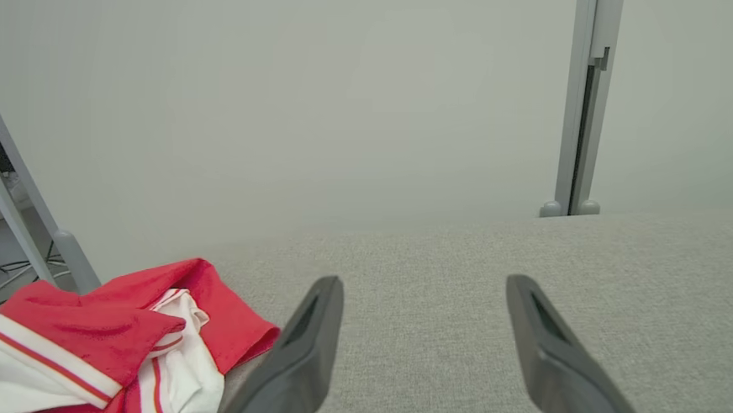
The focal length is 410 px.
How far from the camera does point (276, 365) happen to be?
76mm

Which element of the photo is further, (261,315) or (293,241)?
(293,241)

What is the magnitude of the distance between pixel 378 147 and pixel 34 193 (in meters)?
0.629

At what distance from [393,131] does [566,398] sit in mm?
684

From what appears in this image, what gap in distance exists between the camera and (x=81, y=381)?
0.826 ft

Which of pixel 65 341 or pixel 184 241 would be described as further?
pixel 184 241

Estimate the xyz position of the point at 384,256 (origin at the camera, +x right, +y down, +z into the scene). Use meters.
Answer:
(0.017, 0.048, 0.395)

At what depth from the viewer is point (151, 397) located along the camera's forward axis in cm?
24.5

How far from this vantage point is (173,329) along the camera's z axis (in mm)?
270

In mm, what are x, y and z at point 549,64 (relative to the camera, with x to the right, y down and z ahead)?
(290, -228, 649)

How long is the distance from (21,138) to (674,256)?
1003 millimetres

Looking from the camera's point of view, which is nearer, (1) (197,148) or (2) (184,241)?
(1) (197,148)

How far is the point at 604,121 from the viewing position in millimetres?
669

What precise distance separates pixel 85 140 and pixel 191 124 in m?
0.196

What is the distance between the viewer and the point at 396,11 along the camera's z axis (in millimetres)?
652

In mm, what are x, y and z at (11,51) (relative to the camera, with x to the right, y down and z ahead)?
(-553, -240, 745)

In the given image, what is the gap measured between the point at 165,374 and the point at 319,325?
22.4 cm

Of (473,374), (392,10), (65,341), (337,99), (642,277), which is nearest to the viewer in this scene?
(473,374)

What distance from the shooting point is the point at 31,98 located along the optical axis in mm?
777

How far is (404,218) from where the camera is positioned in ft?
2.590

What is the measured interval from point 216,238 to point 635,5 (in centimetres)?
82.4

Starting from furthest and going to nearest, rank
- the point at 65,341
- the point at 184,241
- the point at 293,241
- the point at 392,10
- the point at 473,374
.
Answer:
the point at 184,241, the point at 392,10, the point at 293,241, the point at 65,341, the point at 473,374

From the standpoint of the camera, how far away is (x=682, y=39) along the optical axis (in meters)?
0.599
